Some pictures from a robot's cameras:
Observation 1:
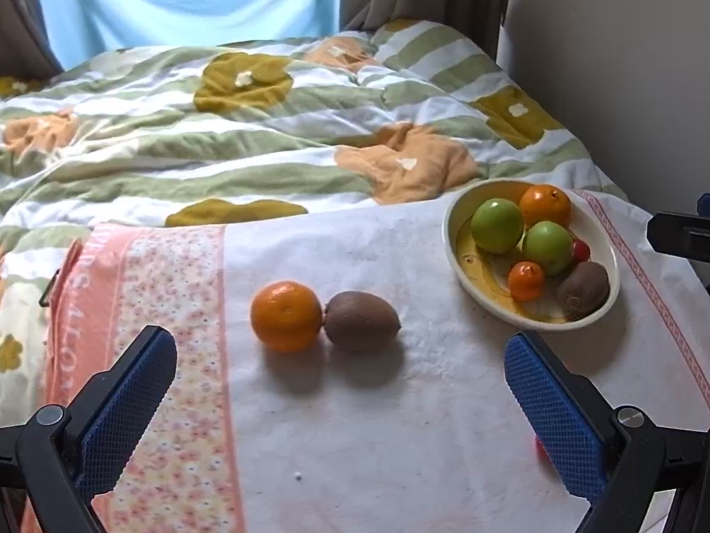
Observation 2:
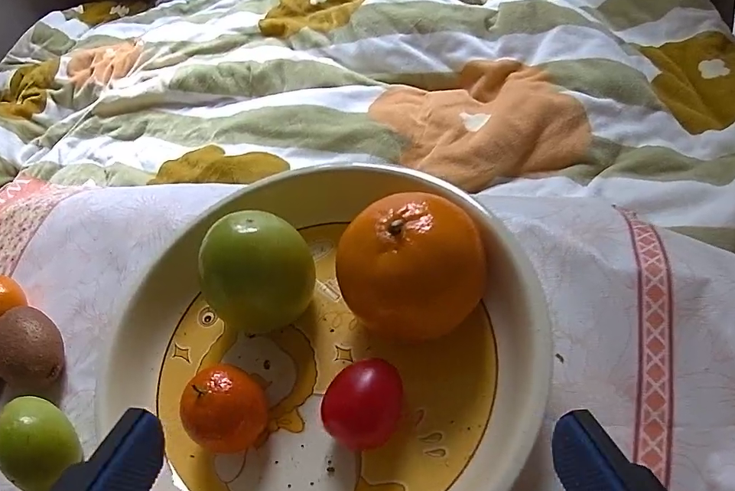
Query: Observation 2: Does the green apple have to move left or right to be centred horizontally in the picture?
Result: right
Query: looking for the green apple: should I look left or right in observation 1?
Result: right
